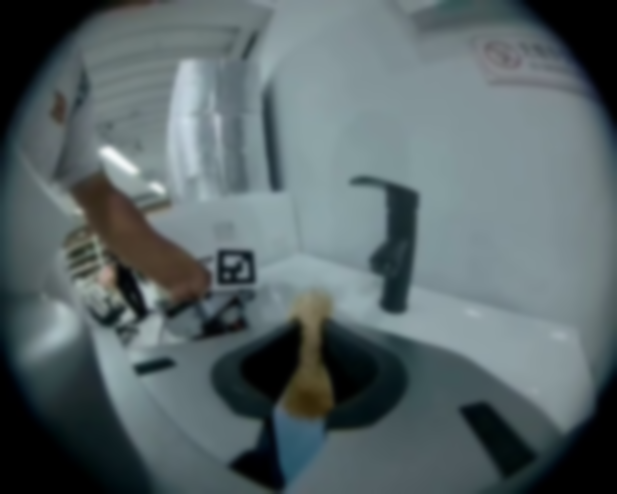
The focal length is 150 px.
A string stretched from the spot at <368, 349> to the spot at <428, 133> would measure 32.7 centimetres.
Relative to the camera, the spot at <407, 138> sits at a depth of 20.6 centimetres.
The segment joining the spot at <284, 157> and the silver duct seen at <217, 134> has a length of 26.0 centimetres.
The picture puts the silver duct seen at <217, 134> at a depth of 37.8 centimetres.
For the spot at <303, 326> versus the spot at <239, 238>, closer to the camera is the spot at <303, 326>.
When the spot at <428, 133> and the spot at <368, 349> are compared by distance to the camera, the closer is the spot at <368, 349>.
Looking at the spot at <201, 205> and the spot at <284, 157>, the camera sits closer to the spot at <201, 205>.
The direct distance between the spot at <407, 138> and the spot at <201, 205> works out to 52.4 centimetres.
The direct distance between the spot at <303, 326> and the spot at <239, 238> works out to 39.8 centimetres.
